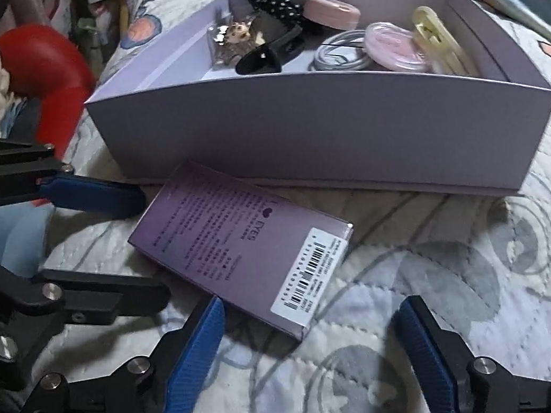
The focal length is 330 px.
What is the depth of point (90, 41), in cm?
114.5
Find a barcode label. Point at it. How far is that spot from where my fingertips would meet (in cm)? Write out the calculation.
Where the fingertips would meet: at (315, 302), depth ≈ 12.9 cm
Barcode label: at (296, 301), depth ≈ 11.5 cm
Ahead = object depth - fingertip depth = 11.5 - 12.9 = -1.4 cm
Right of the fingertips ≈ -0.7 cm
Down from the fingertips ≈ -0.5 cm
Total distance = √(ahead² + right² + down²) = √((-1.4)² + (-0.7)² + (-0.5)²) = 1.6 cm
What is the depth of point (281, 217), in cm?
13.2
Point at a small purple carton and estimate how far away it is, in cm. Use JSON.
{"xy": [267, 253], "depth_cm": 12.5}
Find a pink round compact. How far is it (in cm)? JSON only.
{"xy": [387, 43], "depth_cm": 21.0}
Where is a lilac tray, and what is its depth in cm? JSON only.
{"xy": [296, 127], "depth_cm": 13.0}
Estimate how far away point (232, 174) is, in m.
0.156
